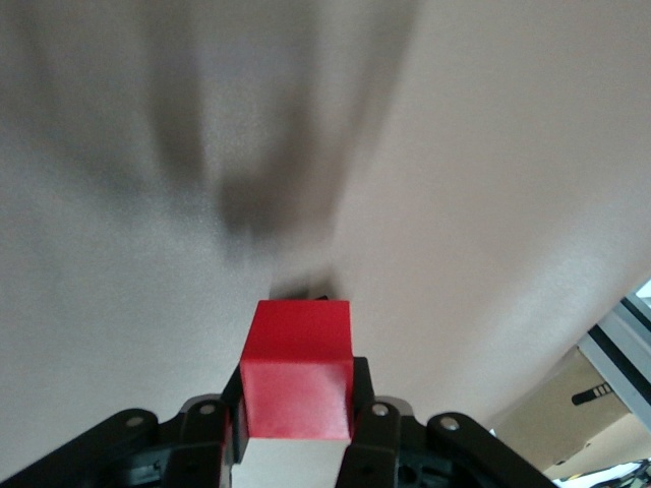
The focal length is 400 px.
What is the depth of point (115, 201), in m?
0.137
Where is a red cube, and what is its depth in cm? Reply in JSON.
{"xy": [298, 367], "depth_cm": 12.3}
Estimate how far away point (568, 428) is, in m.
0.336
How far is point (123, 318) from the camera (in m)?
0.179
